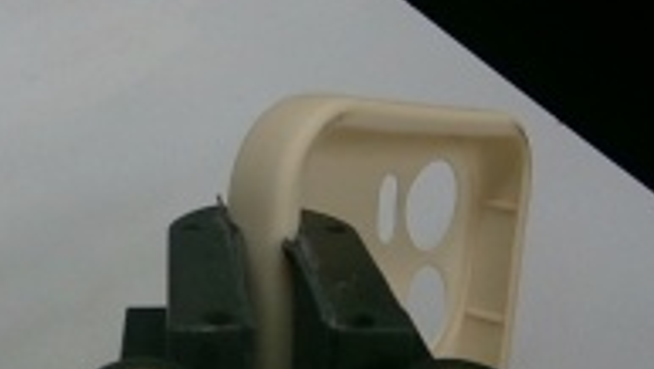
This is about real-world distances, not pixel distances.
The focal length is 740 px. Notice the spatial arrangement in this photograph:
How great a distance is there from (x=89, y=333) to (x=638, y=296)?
27.6 cm

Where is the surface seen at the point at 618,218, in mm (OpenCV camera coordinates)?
(156, 19, 435)

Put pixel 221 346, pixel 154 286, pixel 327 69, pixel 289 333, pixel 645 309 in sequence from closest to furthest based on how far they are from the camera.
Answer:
pixel 221 346, pixel 289 333, pixel 154 286, pixel 645 309, pixel 327 69

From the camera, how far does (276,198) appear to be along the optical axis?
4.34 inches

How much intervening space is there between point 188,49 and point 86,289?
0.17 m

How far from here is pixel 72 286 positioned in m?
0.27

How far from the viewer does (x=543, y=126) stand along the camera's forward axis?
472 millimetres

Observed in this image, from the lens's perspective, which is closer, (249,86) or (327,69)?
(249,86)

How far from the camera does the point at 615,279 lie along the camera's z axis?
0.40m

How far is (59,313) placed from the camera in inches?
10.20

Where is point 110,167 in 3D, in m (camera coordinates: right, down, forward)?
(-0.096, -0.008, 0.316)

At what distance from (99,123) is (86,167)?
2.9 cm

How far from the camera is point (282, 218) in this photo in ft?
0.36

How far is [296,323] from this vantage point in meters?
0.10

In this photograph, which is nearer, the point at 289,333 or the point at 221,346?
the point at 221,346

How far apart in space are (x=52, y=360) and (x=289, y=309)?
0.17 m

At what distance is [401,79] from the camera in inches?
17.67

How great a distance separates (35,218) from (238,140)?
113 mm

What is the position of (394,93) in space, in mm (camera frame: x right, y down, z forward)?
(36, -52, 438)

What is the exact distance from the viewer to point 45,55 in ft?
1.14

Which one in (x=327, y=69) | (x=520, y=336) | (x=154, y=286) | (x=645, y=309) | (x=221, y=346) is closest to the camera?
(x=221, y=346)

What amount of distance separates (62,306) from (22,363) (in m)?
0.03

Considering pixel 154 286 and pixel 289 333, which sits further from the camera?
pixel 154 286
